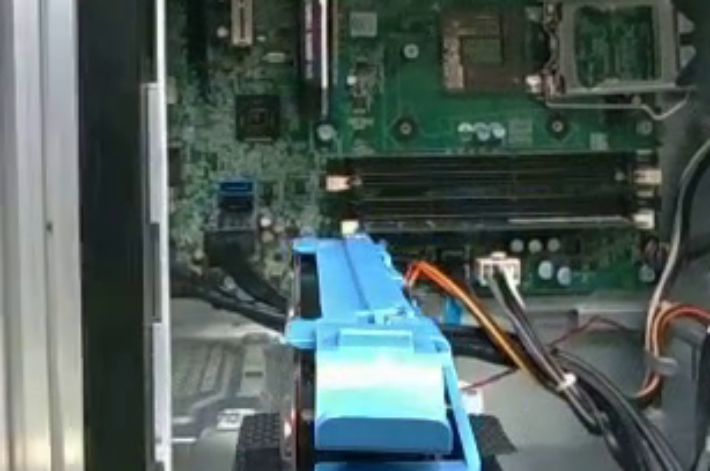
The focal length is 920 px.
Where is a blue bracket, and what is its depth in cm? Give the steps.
Location: (394, 439)
Edge pixels: (317, 451), (472, 436)
Span in pixels = sqrt((472 - 317)^2 + (451 - 436)^2) = 156 px
Real span ≈ 2.1 cm
Depth = focal length * real span / span in pixels = 920 * 2.1 / 156 = 12.4 cm
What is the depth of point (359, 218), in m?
0.430
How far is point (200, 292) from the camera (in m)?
0.400
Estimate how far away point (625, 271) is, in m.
0.448
